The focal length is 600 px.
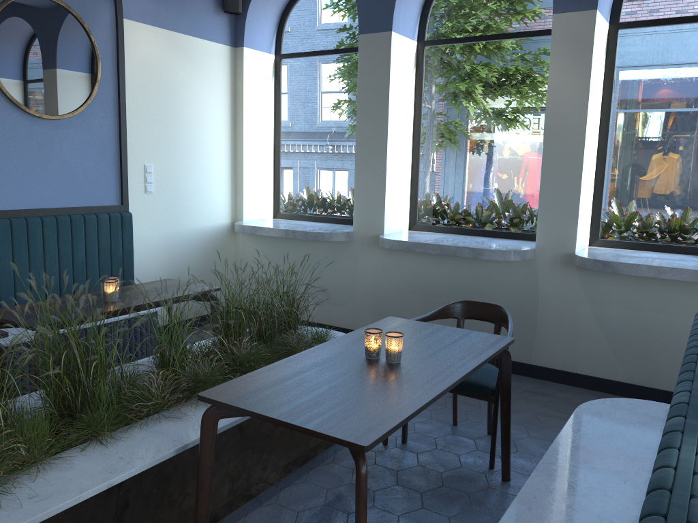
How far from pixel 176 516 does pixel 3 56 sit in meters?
3.31

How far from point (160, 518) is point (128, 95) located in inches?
143

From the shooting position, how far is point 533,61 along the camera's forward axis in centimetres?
488

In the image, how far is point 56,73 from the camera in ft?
14.3

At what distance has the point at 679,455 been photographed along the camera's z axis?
4.41 feet

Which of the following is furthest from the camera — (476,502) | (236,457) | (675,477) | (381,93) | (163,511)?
(381,93)

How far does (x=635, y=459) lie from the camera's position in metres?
2.40

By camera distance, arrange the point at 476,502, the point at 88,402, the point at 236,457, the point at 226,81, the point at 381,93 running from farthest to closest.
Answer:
the point at 226,81
the point at 381,93
the point at 476,502
the point at 236,457
the point at 88,402

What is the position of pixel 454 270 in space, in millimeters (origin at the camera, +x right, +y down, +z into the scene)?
(861, 69, 4913)

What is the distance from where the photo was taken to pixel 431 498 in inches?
114

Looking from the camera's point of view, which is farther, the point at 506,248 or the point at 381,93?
the point at 381,93

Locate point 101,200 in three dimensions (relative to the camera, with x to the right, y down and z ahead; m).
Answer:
(-1.97, -0.48, 4.80)

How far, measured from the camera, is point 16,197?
13.8 ft

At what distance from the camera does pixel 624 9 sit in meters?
4.49

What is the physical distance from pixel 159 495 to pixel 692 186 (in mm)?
4086

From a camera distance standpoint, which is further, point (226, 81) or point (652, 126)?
point (226, 81)

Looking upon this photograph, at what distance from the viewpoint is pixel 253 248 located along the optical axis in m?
6.04

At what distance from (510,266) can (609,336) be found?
2.83 ft

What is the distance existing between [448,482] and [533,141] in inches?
118

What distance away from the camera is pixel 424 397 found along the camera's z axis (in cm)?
217

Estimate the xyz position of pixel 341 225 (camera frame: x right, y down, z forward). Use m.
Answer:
(-0.08, -0.35, 5.88)

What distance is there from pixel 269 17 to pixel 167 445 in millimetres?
4814

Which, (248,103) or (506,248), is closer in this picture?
(506,248)
